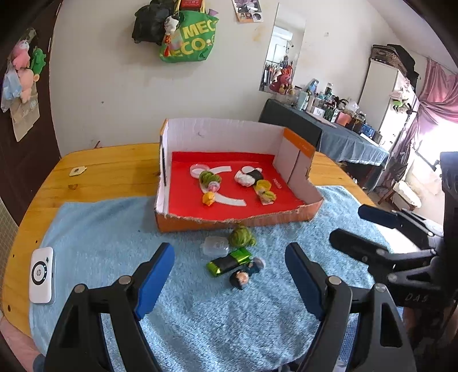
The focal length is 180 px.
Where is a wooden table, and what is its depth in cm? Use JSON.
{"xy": [100, 172], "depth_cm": 33.8}
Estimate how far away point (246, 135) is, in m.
0.392
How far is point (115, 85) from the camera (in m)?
0.860
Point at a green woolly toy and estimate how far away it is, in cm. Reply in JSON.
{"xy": [242, 237], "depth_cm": 23.5}
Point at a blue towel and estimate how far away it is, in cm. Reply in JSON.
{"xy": [200, 315], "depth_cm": 17.1}
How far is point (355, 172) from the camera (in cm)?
156.3
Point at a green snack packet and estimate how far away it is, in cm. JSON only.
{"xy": [229, 262], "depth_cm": 22.1}
